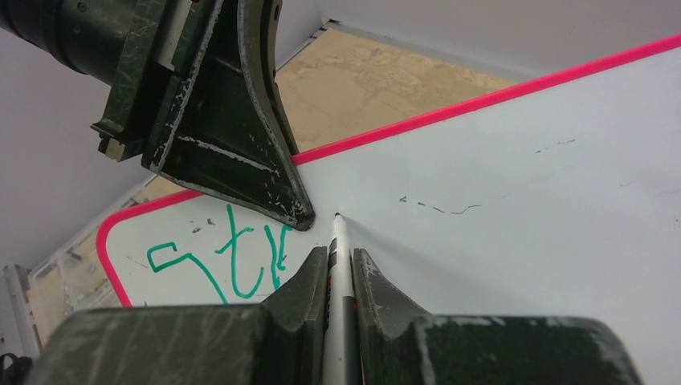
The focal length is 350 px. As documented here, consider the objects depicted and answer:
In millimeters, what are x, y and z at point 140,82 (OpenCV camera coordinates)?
(-81, -46, 136)

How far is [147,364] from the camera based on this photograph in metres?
0.032

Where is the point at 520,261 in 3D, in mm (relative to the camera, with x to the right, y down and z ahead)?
(81, 30, 161)

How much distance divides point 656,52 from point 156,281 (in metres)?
0.255

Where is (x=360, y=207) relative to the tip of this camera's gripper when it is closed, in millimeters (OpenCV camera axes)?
(8, -21, 22)

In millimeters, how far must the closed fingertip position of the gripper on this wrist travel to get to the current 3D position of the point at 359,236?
25

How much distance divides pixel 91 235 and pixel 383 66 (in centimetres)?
54.2

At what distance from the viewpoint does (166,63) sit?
0.454 ft

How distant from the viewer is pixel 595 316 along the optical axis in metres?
0.154

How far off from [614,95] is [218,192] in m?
0.184

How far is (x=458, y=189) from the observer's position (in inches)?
6.50

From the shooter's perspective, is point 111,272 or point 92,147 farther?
point 92,147

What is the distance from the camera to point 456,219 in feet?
0.543

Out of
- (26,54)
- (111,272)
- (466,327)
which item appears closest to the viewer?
(466,327)

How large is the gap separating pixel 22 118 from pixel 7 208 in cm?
14.9

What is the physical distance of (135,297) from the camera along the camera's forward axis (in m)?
0.179

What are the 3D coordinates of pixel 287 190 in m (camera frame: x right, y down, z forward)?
(-0.028, -0.003, 0.165)

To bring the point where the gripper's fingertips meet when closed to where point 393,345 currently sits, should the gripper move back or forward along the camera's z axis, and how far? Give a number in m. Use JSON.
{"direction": "back", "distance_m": 0.103}

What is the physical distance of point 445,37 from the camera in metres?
0.568

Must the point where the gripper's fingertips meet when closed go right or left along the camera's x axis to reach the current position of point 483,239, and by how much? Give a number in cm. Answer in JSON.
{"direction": "right", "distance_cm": 6.6}

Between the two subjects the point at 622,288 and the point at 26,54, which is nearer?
the point at 622,288

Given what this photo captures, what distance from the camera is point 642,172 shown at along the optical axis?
154 millimetres

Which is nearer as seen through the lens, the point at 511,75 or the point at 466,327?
the point at 466,327

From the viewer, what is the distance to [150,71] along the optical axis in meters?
0.138

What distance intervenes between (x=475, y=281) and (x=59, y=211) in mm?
690

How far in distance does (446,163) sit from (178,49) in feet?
0.407

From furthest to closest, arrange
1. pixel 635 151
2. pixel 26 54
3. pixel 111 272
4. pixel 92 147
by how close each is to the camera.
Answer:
1. pixel 92 147
2. pixel 26 54
3. pixel 111 272
4. pixel 635 151
